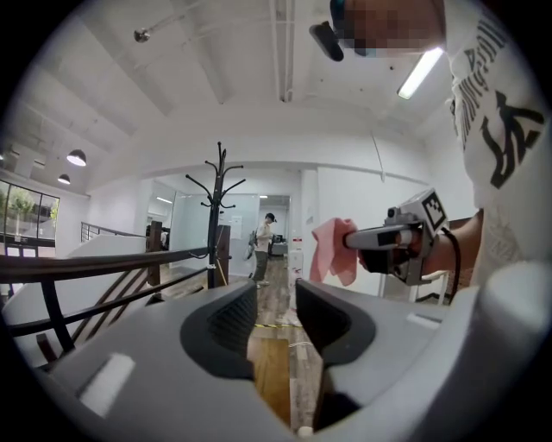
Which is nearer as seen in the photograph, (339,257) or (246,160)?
(339,257)

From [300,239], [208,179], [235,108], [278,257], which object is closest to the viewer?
[235,108]

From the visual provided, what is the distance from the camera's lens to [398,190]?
64.45 inches

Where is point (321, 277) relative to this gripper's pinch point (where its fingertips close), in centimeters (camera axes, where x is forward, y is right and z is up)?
(5.0, 4.8, -2.4)

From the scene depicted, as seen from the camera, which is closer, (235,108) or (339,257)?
(339,257)

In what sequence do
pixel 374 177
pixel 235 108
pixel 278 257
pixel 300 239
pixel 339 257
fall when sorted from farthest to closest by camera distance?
pixel 278 257
pixel 300 239
pixel 235 108
pixel 374 177
pixel 339 257

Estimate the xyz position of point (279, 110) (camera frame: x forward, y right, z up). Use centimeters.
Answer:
(182.8, 0.4, 183.2)

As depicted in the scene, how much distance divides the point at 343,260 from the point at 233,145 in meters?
2.086

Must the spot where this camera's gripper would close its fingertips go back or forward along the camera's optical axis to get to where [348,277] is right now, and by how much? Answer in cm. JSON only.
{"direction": "forward", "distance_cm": 8.2}

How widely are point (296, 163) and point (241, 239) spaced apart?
259.6 centimetres

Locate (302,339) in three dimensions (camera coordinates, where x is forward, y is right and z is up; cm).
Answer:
(118.0, 27.3, -139.9)

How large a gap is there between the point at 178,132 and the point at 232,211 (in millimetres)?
2362

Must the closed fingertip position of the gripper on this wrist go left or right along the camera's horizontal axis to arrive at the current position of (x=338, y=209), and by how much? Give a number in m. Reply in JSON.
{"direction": "right", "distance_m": 0.775}

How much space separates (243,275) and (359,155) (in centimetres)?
377.8

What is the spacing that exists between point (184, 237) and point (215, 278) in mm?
3785

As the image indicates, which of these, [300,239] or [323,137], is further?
[300,239]

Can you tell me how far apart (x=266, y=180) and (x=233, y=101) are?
7.108 ft

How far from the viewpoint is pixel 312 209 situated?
79.43 inches

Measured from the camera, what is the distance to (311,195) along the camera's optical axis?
209.0cm

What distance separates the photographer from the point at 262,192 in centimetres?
363.6

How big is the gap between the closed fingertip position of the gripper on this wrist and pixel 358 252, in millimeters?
169

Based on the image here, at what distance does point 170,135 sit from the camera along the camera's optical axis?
1.858 metres

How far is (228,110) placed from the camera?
188.0 cm

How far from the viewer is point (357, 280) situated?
1.504m

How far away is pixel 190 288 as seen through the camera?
2198 millimetres

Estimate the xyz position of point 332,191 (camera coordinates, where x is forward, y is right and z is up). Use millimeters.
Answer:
(1652, 719, 376)
